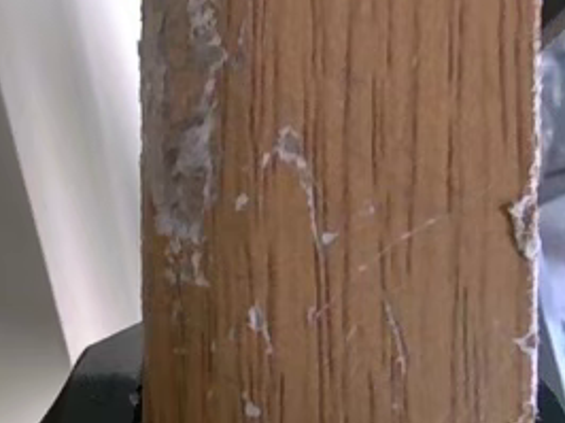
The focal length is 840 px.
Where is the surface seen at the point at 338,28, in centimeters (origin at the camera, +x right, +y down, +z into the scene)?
(0.4, -1.3, 6.3)

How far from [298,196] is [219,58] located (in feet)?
0.039

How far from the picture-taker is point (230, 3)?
6.3 cm

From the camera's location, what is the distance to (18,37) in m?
0.178

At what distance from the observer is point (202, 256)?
6.2 centimetres

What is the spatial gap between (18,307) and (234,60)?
9.3cm

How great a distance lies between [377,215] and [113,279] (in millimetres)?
153

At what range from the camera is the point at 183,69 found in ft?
0.210

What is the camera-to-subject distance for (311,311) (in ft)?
0.198

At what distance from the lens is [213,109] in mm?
63

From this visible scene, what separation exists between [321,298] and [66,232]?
0.127 m

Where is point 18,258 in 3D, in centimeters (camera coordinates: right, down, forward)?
(-4.7, 0.8, 14.7)

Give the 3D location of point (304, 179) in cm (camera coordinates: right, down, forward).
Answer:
(0.1, -0.2, 6.2)

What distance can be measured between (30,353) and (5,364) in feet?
0.036

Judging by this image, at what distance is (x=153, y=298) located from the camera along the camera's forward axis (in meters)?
0.064

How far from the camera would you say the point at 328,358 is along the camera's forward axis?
0.060m

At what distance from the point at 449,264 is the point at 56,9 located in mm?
175

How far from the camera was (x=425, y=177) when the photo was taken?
6.2 centimetres
